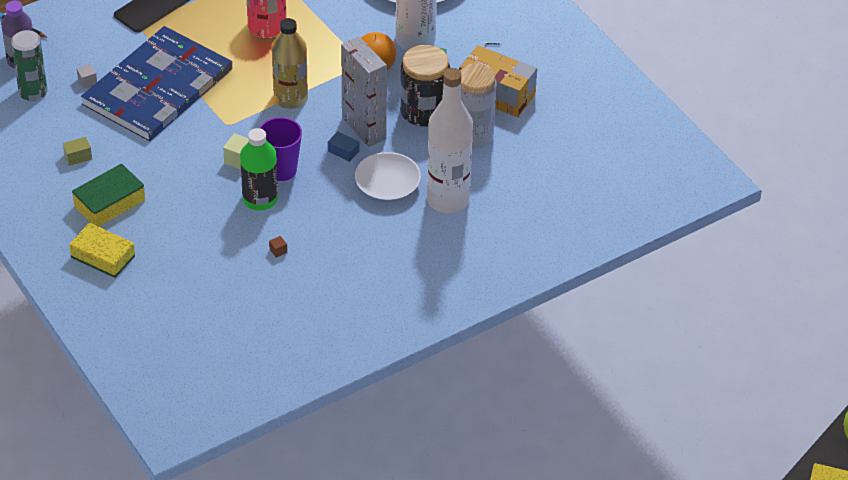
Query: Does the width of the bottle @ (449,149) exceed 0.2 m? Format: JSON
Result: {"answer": false}
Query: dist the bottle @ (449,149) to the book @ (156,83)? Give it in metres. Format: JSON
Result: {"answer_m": 0.63}
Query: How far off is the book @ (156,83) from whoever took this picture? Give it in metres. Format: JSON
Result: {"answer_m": 4.38}
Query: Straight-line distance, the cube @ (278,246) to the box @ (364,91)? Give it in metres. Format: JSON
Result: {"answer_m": 0.33}
